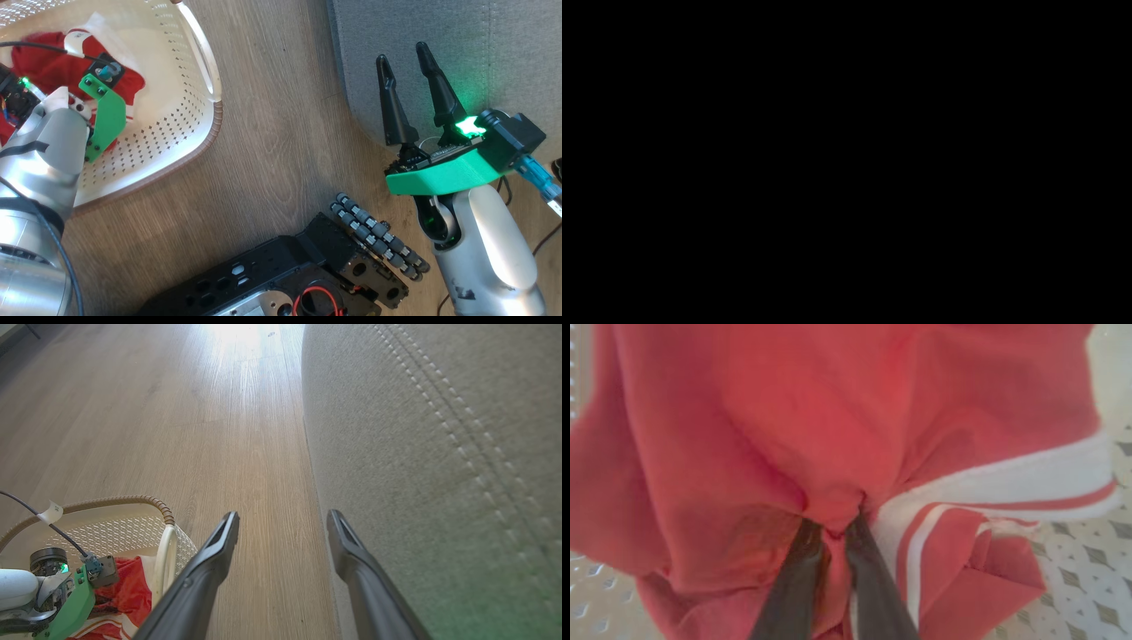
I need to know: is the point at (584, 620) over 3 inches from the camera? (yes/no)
Yes
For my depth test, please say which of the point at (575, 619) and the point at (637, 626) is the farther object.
The point at (637, 626)
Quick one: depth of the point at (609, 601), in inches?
4.7 inches
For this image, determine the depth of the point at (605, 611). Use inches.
4.6 inches
